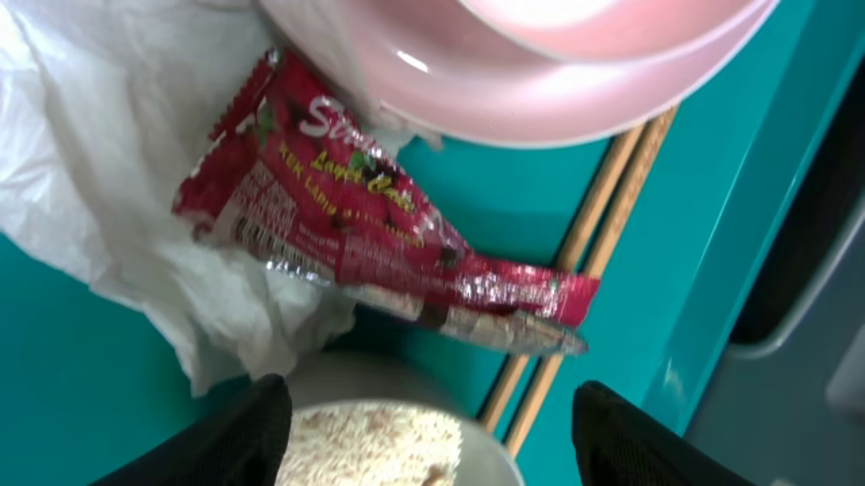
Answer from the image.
Query: Could you estimate how far the red wrapper is from the camera?
Result: About 0.118m
Query: What's the left/right, up/down, in/out move that gets the jaws onto the pink bowl at [587, 31]?
Result: Right: 0.049m / up: 0.072m / forward: 0.083m
Query: Left or right: which way must the jaws travel to line up with the red wrapper?
Result: Left
